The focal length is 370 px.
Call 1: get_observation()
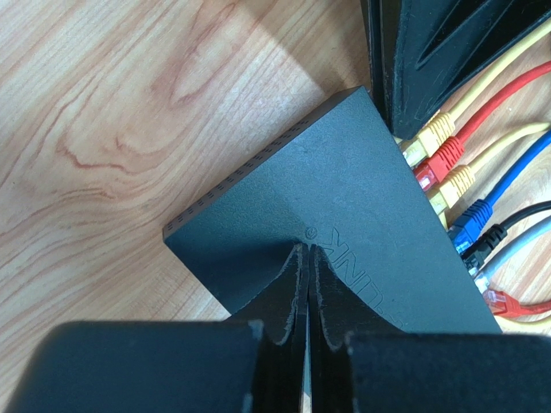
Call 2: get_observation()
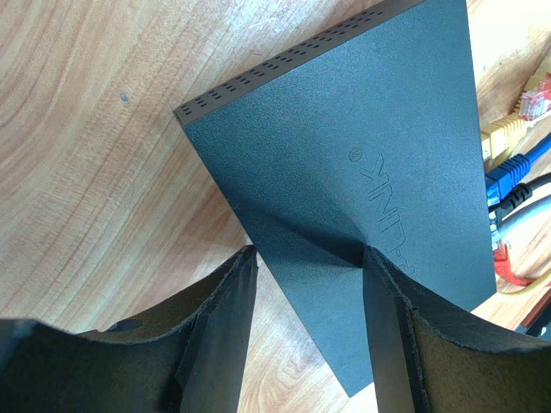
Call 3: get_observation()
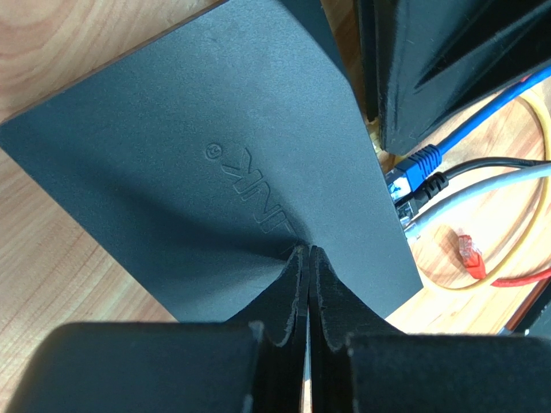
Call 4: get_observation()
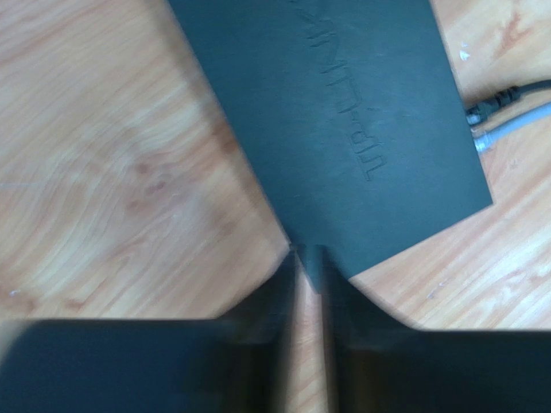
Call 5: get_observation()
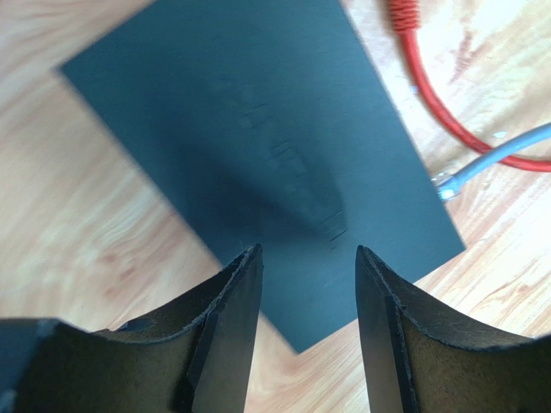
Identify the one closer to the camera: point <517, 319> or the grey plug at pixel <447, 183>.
The grey plug at pixel <447, 183>
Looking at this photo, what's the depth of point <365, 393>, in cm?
23.1 cm
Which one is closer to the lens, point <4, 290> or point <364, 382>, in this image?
Point <4, 290>
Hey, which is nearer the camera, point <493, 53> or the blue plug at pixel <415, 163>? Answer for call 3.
Point <493, 53>
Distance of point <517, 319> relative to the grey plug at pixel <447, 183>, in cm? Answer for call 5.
12.1 cm
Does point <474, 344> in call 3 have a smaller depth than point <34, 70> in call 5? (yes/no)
Yes
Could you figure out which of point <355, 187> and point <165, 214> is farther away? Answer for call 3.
Point <355, 187>
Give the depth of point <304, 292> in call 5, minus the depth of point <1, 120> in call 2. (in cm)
6.2 cm
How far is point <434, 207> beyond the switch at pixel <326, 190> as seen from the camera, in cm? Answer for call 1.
3.1 cm
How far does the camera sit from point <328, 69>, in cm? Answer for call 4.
15.1 cm
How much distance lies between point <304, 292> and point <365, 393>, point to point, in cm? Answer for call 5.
10.7 cm
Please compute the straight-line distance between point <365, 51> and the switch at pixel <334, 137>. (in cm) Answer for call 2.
2.7 cm
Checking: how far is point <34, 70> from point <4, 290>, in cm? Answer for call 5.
10.5 cm
